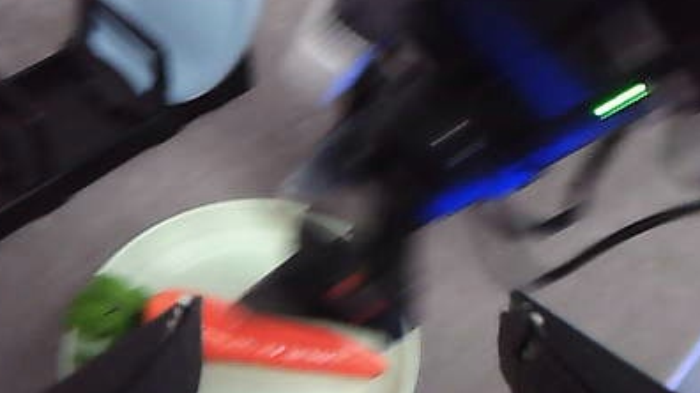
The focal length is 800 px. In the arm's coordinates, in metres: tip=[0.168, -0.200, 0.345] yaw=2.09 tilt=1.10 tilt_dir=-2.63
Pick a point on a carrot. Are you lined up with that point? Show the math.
Carrot: at (244, 335)
Spot straight below the gripper: below the picture
Gap right in the picture ≈ -0.058 m
Gap up in the picture ≈ 0.181 m
Picture right, in the arm's axes = (cos(yaw), sin(yaw)) = (cos(2.09), sin(2.09)) = (-0.496, 0.868)
Picture up, in the arm's axes = (-sin(yaw), cos(yaw)) = (-0.868, -0.496)
Move = gap right × picture right + gap up × picture up = -0.058 × (-0.496, 0.868) + 0.181 × (-0.868, -0.496) = (-0.128, -0.140) m
New position = tip + move = (0.168, -0.200) + (-0.128, -0.140) = (0.040, -0.340) m
Length of the move = √((-0.128)² + (-0.140)²) = 0.190 m
Lined up (within 0.02 m)? 0.190 ≥ 0.02, so no
